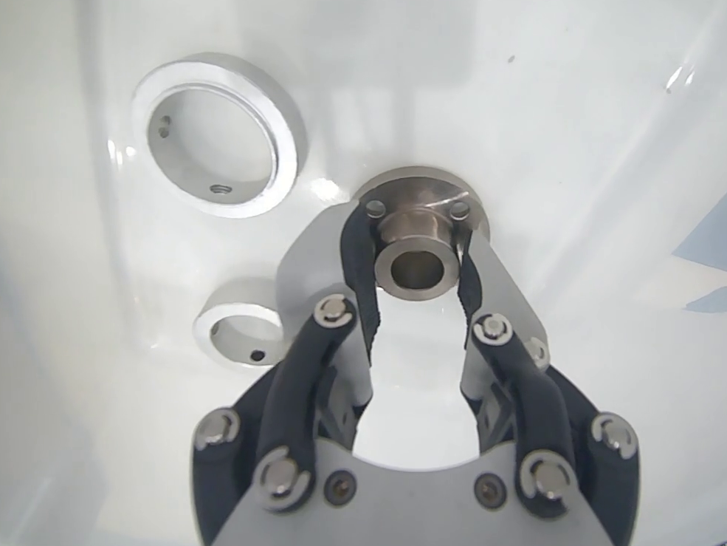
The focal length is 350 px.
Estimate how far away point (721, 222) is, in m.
0.14
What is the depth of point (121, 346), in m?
0.18
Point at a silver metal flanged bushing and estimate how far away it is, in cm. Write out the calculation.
Location: (424, 211)
Opposite edges: (410, 167), (442, 293)
Span in the image = √((442 − 410)² + (293 − 167)²) = 130 px
Physical span ≈ 4.8 cm
Distance from the camera = focal length × physical span / span in the image = 350 × 4.8 / 130 = 12.9 cm
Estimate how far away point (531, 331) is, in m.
0.09
